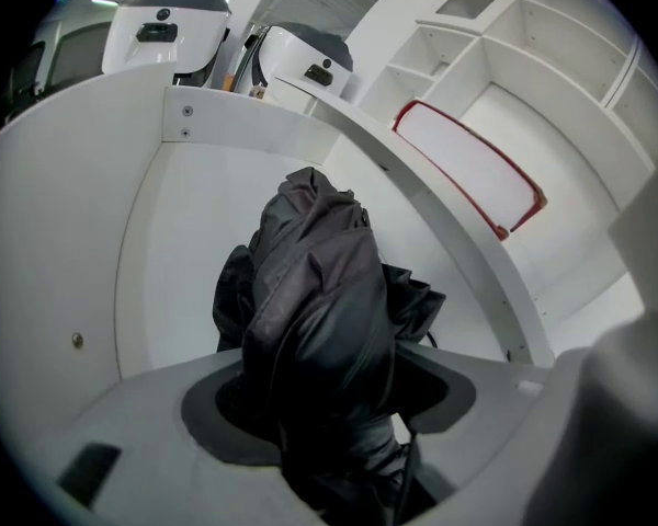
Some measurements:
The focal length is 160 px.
**Question:** Need the closer of the spot at <400, 244> and the spot at <206, 306> to the camera. Format: JSON
**Answer:** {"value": "spot at <206, 306>"}

**Question:** What is the distance between the camera and the spot at <206, 238> (inches)? Format: JSON
**Answer:** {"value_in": 5.1}

**Question:** Estimate the distance between the camera and the spot at <217, 169>. In inches, please. Format: JSON
**Answer:** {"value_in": 6.9}

**Question:** Say how far the spot at <217, 169> is from the spot at <227, 156>. In inches, please. Format: JSON
**Answer:** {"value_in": 1.6}

**Question:** Distance of the spot at <206, 238> relative to the spot at <206, 306> (inches)? Format: JSON
**Answer:** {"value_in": 2.5}

**Question:** Let me know the depth of the spot at <337, 171>. In inches, please. Format: JSON
**Answer:** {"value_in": 11.4}

